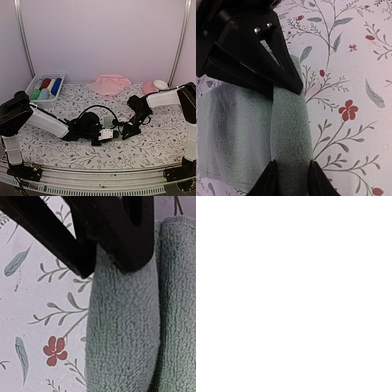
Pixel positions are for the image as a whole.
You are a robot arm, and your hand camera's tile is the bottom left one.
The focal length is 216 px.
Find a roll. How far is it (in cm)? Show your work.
Pixel: (122, 339)
Edges: (86, 337), (159, 345)
Span in the image = sqrt((159 - 86)^2 + (345 - 337)^2) = 73 px
Real span ≈ 2.9 cm
Distance = focal length * real span / span in the image = 216 * 2.9 / 73 = 8.6 cm
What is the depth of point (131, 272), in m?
0.083
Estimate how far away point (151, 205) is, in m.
0.077
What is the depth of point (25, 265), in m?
0.145
